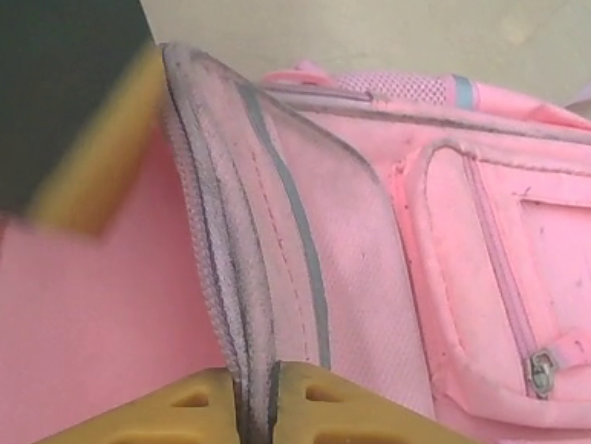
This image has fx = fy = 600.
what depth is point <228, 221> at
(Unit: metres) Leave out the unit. 0.098
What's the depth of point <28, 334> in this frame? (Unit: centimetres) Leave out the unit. 18.1
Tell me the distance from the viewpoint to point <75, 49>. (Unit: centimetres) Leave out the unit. 8.1
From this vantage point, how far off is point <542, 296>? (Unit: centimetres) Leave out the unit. 24.3
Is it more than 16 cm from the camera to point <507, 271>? Yes
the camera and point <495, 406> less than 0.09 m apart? No
